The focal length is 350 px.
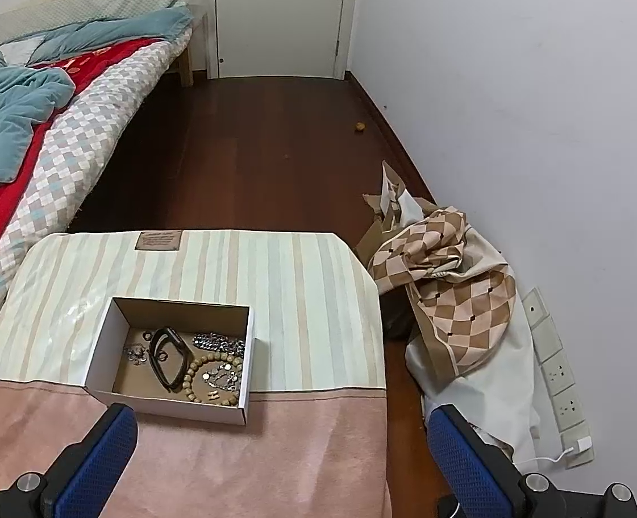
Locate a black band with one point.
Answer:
(166, 356)

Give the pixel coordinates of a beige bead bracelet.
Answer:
(194,373)

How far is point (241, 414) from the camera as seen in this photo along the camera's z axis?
325 mm

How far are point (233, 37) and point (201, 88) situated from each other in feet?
1.390

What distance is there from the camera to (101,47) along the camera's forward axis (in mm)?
1280

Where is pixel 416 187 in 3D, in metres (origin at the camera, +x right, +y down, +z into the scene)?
(0.423, -0.312, 1.456)

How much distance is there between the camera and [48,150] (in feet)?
2.089

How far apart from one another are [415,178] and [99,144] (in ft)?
3.960

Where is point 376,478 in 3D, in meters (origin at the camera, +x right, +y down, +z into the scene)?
(0.073, 0.247, 0.342)

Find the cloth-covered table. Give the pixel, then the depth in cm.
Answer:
[228, 489], 31.0 cm

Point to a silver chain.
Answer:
(219, 342)

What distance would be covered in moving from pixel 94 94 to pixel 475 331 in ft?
4.193

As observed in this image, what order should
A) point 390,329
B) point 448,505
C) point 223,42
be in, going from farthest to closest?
point 223,42 → point 390,329 → point 448,505

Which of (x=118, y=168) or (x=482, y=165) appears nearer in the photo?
(x=482, y=165)

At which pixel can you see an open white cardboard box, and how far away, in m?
(165, 407), 0.322 m

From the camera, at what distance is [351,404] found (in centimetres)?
39.8

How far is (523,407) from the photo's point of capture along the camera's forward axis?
0.652m

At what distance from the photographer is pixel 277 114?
181.5cm

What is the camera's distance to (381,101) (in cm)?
178.3

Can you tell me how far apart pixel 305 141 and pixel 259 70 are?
3.199 ft

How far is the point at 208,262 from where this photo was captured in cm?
51.0
